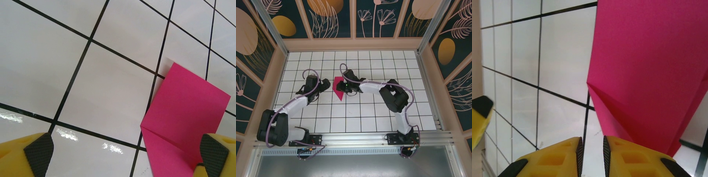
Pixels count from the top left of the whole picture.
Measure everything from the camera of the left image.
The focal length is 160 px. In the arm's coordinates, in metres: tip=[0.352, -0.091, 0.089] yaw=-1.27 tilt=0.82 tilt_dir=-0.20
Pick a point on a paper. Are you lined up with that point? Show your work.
Paper: pixel (183, 114)
Spot straight below the gripper: (90, 132)
Error right in the image: about 0.132 m
Error up in the image: about 0.021 m
Image right, in the arm's axes = (cos(yaw), sin(yaw)) = (cos(-1.27), sin(-1.27)) = (0.296, -0.955)
Image up, in the arm's axes = (-sin(yaw), cos(yaw)) = (0.955, 0.296)
Move = error right * image right + error up * image up = 0.132 * (0.296, -0.955) + 0.021 * (0.955, 0.296) = (0.059, -0.120) m
Target = tip + move = (0.352, -0.091) + (0.059, -0.120) = (0.411, -0.211) m
Length of the move = sqrt(0.059^2 + (-0.120)^2) = 0.134 m
Lined up (within 0.02 m)? 0.134 >= 0.02, so no
